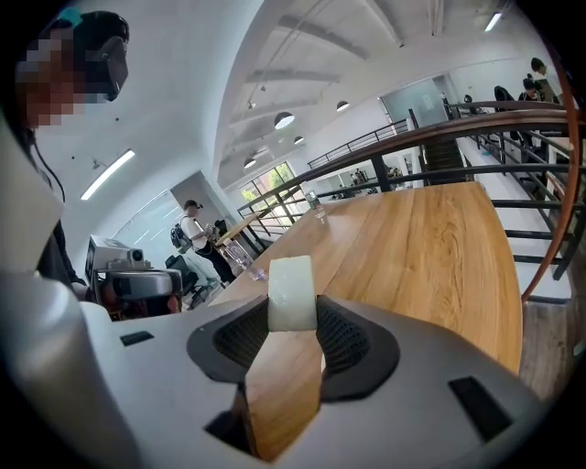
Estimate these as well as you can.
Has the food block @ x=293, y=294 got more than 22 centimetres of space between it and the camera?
no

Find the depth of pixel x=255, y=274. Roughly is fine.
approx. 59 centimetres

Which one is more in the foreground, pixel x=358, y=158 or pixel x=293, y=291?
pixel x=293, y=291

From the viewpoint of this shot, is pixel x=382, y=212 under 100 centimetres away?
yes

